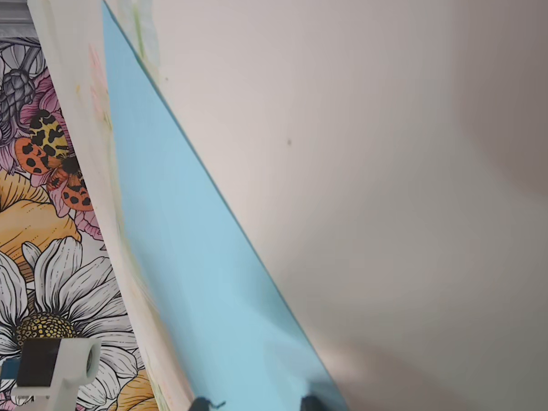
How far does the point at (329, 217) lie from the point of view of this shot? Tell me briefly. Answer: Roughly 69 mm.
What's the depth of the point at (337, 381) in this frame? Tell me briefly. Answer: I'd say 86 mm.
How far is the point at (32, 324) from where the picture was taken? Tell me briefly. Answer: Approximately 475 mm.
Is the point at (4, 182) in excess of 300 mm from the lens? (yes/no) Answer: Yes
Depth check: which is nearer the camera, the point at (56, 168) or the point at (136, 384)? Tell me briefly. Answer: The point at (56, 168) is nearer.
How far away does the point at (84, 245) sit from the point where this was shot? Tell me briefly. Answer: Its depth is about 512 mm.
